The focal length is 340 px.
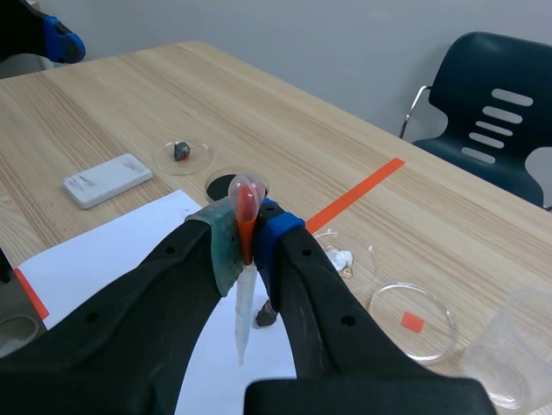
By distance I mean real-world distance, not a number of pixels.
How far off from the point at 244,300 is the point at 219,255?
54 millimetres

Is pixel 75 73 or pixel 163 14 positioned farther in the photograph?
pixel 163 14

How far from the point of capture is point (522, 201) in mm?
535

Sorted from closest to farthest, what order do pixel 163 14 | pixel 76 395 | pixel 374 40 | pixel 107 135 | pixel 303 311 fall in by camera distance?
pixel 76 395 → pixel 303 311 → pixel 107 135 → pixel 374 40 → pixel 163 14

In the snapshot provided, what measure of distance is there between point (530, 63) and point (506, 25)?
12.7cm

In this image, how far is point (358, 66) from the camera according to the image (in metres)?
1.169

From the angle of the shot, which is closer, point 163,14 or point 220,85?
point 220,85

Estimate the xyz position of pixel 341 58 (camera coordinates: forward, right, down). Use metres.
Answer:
(1.173, 0.227, -0.517)

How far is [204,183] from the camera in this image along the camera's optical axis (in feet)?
1.648

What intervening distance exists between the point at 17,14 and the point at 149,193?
26.0 cm

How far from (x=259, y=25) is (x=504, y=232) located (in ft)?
3.481

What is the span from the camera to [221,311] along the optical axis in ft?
1.174

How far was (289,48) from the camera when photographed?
121.4cm

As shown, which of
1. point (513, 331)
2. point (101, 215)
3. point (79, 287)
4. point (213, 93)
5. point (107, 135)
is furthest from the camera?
point (213, 93)

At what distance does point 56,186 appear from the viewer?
0.473 meters

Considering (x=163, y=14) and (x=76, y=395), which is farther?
(x=163, y=14)

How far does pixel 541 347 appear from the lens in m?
0.357

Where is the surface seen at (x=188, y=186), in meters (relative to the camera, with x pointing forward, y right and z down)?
(0.497, -0.126, -0.031)

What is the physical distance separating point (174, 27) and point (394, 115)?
904 mm

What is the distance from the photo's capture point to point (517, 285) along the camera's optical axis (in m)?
0.413

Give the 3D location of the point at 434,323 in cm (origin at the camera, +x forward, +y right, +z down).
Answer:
(36.7, 17.2, 12.6)

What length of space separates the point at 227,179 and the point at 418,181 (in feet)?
0.998

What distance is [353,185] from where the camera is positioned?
529 millimetres
